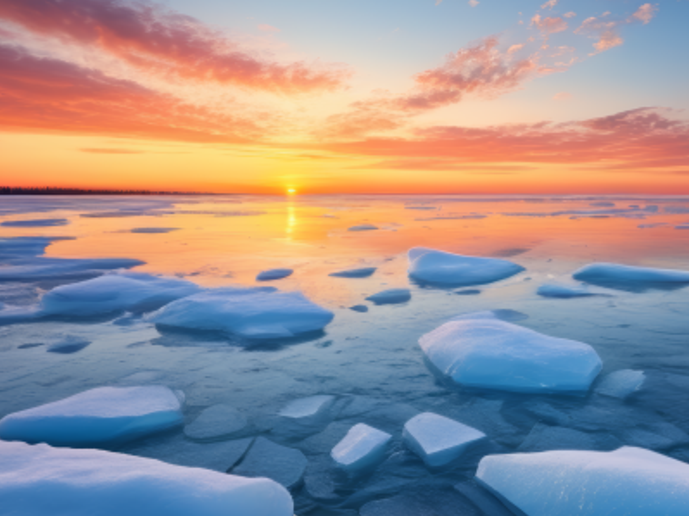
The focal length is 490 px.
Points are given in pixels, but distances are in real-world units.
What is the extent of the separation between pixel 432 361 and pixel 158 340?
321 cm

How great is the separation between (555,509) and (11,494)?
2347mm

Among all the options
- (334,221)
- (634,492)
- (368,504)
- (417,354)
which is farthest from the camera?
(334,221)

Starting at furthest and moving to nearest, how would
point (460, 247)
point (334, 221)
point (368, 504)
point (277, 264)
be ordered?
1. point (334, 221)
2. point (460, 247)
3. point (277, 264)
4. point (368, 504)

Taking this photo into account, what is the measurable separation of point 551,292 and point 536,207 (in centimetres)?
3360

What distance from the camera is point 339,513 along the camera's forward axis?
262cm

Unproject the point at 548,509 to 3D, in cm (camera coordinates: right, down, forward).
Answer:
(102, 127, 219)

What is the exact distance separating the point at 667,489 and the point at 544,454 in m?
0.71

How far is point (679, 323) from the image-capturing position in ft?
17.7

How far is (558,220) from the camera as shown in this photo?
78.9ft

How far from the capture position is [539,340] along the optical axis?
428 cm

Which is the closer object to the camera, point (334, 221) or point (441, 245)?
point (441, 245)

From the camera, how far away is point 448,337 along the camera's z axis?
486cm

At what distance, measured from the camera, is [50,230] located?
20.4 m

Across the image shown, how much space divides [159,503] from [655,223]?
23.3m

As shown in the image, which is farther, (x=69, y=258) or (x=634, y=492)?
(x=69, y=258)

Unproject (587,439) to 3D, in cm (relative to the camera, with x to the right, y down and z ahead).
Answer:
(169, 126, 301)

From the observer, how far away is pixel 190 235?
18872mm

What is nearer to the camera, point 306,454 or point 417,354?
point 306,454

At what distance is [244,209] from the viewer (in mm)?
39659

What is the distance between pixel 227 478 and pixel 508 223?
22.1 metres

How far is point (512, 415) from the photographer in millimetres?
3560

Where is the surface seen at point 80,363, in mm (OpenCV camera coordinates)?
(-2377, 1042, 5411)
